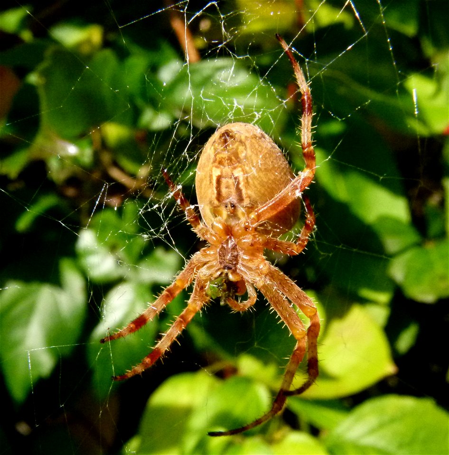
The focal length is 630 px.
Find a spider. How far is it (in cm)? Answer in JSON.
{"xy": [243, 236], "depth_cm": 6.5}
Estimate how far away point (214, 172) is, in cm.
6.0
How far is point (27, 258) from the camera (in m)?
0.066
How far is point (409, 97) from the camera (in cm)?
7.4
